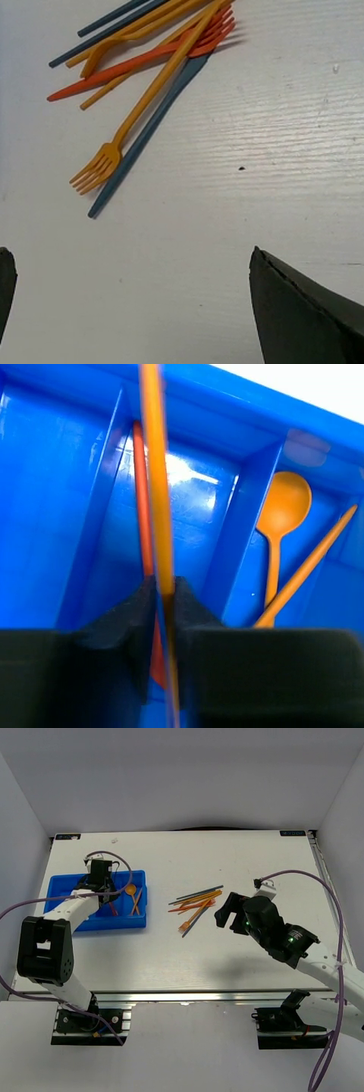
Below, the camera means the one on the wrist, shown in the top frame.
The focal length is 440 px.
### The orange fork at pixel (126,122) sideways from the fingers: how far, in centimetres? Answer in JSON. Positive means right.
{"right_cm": -1.3}

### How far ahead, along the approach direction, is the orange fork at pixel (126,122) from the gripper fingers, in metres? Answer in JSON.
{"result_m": 0.190}

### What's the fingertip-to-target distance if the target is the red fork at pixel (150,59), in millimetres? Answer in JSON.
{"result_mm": 235}

